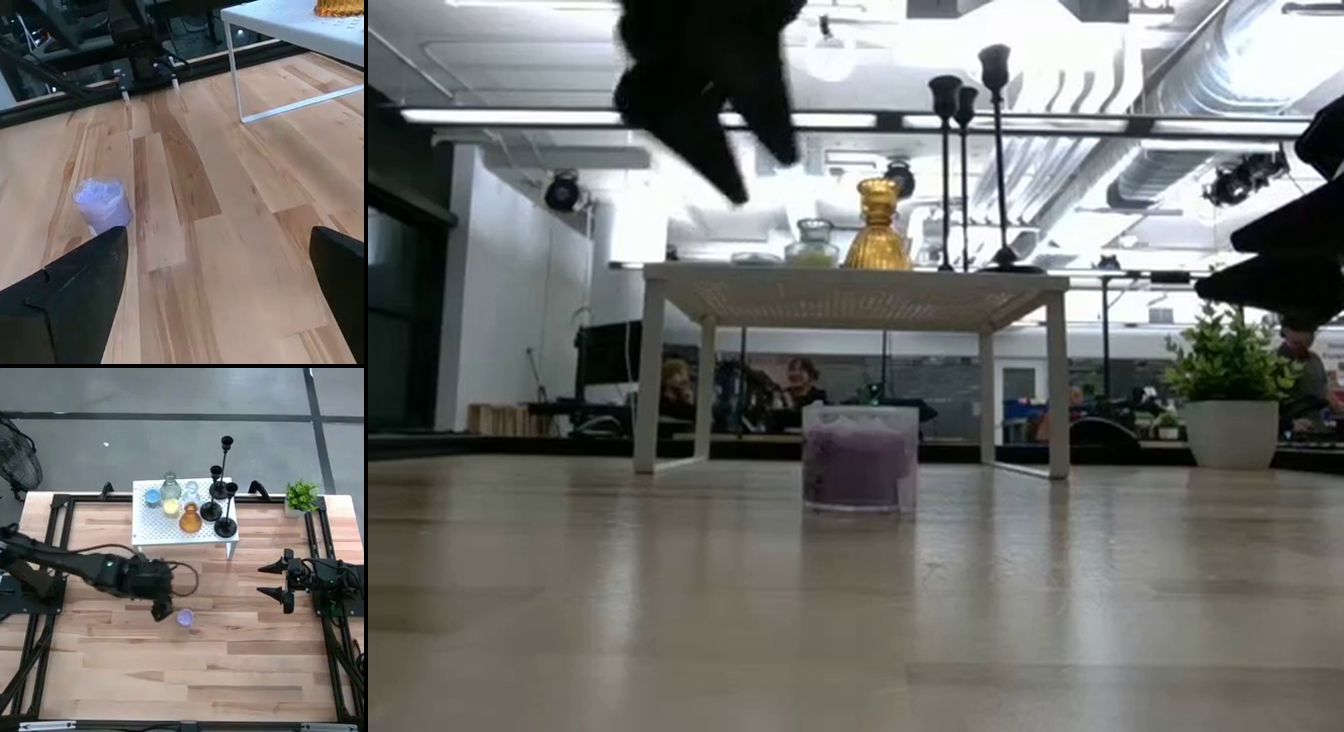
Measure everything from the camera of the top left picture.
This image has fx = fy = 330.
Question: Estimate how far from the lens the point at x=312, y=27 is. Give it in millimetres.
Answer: 239 mm

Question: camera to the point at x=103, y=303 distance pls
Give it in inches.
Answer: 3.3 in

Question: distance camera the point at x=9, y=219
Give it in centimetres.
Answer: 40.0 cm

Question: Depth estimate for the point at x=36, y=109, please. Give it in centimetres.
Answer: 71.0 cm

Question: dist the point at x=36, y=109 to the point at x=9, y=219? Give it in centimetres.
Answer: 38.3 cm

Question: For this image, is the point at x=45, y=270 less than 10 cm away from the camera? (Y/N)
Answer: Y

